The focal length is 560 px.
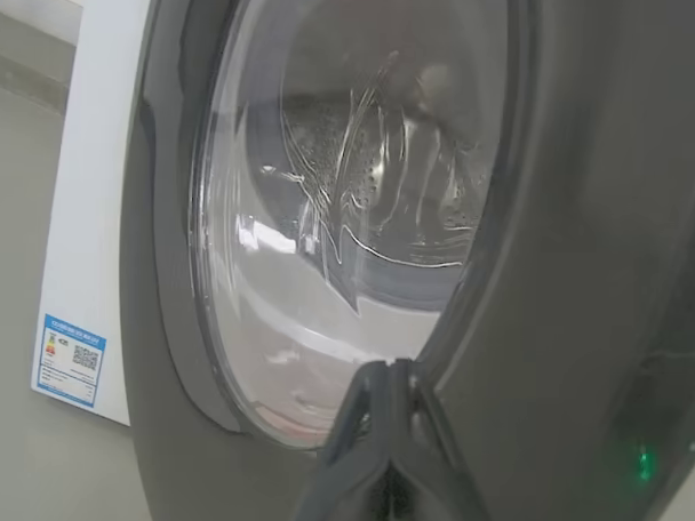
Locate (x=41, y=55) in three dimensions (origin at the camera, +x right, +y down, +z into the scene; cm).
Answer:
(-62.7, -42.2, 119.6)

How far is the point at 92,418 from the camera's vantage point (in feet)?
2.171

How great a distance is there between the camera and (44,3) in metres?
1.239

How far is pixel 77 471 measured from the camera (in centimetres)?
60.3

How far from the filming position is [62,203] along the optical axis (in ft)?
1.739

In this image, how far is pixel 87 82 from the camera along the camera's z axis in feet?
1.572

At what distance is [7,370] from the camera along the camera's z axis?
2.215 feet

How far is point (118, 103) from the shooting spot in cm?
48.0

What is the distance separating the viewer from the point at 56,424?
0.640 metres

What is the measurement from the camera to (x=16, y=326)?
0.733 meters

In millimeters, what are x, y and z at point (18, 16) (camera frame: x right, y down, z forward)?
(-709, -529, 1259)

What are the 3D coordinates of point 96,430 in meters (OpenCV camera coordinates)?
(-0.287, 0.197, 0.651)
